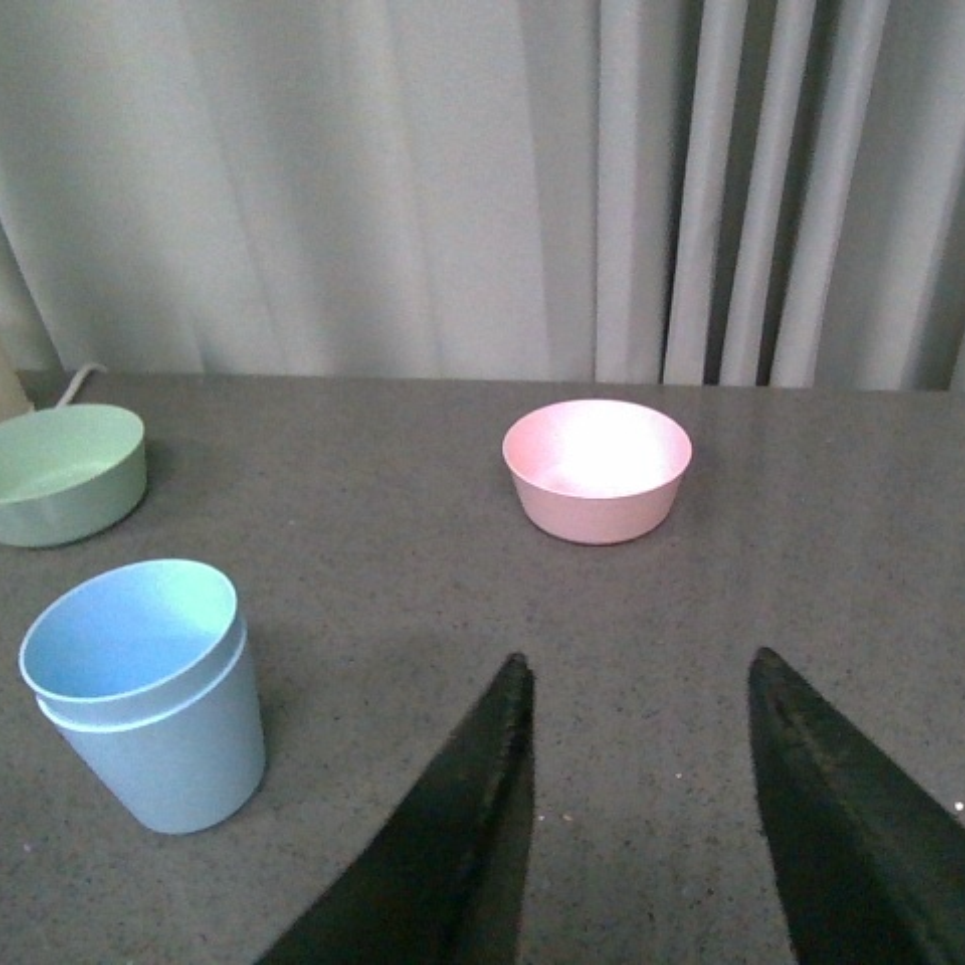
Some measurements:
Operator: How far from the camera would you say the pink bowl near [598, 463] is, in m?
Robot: approx. 0.560 meters
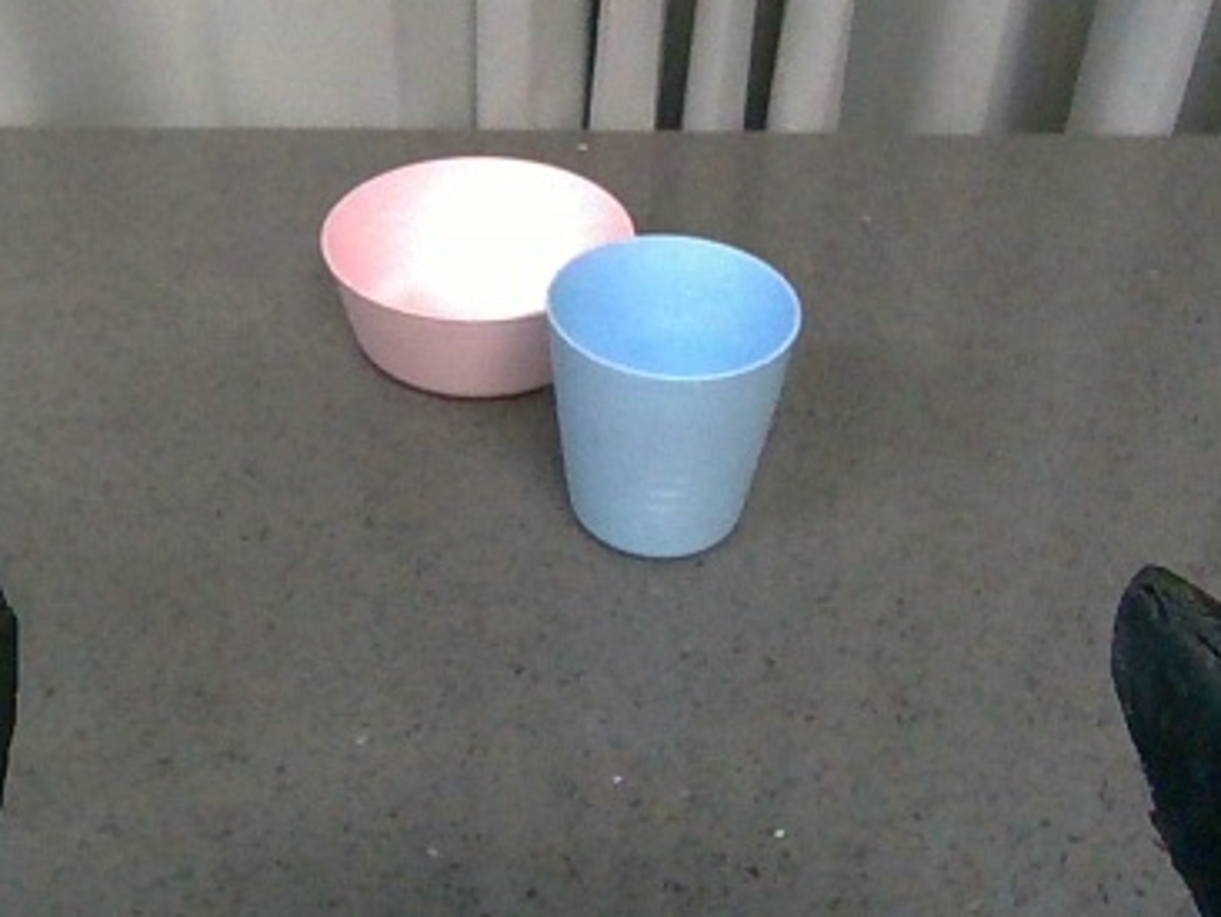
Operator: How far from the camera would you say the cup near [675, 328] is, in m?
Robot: approx. 0.442 meters
